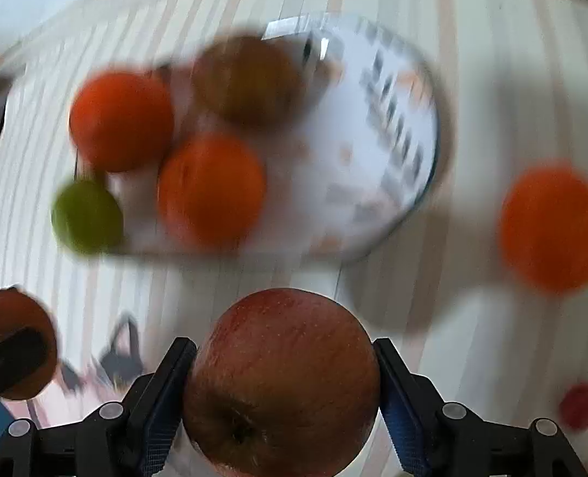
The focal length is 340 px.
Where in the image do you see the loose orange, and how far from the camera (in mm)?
(555, 227), 121 mm

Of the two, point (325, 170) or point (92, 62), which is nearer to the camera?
point (325, 170)

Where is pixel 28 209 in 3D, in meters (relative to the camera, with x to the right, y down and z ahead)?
(-0.334, -0.043, 0.328)

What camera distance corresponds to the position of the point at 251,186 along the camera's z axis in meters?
0.179

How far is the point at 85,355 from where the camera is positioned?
0.267 meters

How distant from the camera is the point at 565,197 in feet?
0.388

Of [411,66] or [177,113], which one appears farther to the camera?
[177,113]

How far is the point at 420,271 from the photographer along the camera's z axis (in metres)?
0.184

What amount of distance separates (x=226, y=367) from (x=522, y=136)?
208 millimetres

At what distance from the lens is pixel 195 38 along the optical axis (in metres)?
0.259

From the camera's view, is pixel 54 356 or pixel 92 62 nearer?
pixel 54 356

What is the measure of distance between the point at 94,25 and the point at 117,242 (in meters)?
0.346

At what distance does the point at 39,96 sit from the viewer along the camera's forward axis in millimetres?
355

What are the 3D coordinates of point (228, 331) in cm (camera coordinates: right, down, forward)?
(-2.0, 2.8, 9.8)

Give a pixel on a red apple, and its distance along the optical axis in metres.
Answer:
(281, 390), 0.083 metres

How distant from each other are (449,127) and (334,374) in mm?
167

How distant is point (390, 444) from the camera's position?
17.6 cm

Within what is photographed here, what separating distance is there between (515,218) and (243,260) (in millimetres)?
164

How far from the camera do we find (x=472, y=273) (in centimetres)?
17.4
